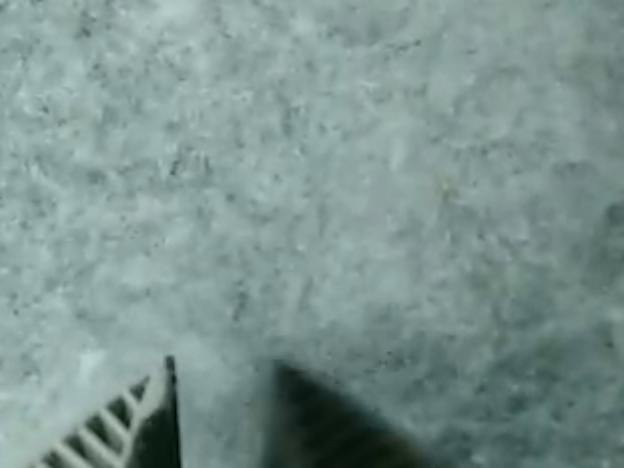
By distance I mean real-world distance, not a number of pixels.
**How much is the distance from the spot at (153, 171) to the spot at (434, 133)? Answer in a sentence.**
The vector from the spot at (153, 171) to the spot at (434, 133) has a length of 4.9 cm.

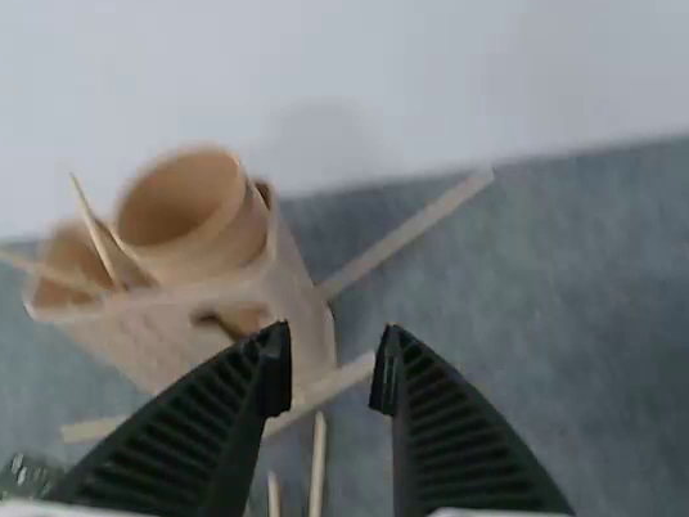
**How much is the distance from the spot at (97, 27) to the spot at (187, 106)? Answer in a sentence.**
The vector from the spot at (97, 27) to the spot at (187, 106) has a length of 8.9 cm.

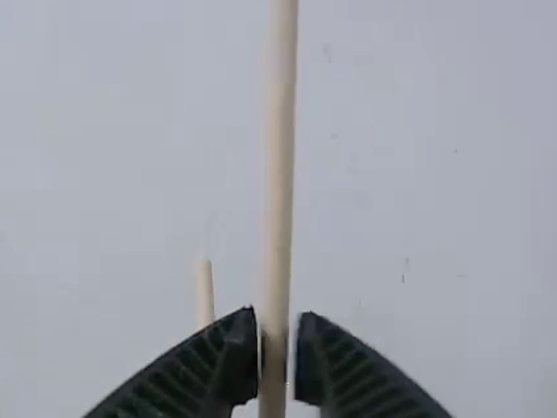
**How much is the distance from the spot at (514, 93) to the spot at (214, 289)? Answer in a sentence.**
The vector from the spot at (514, 93) to the spot at (214, 289) has a length of 19.2 cm.

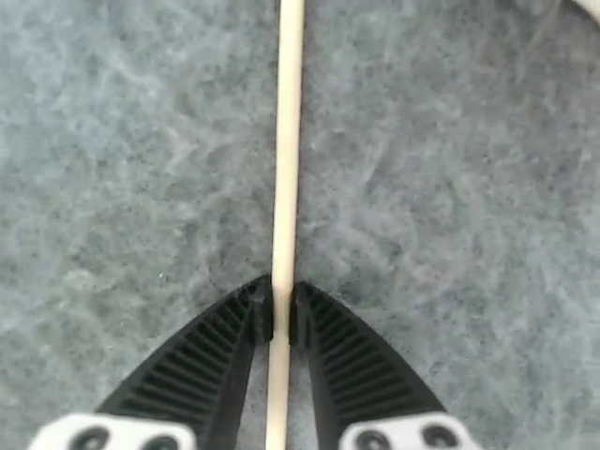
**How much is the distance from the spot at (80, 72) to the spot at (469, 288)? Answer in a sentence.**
The vector from the spot at (80, 72) to the spot at (469, 288) has a length of 11.7 cm.

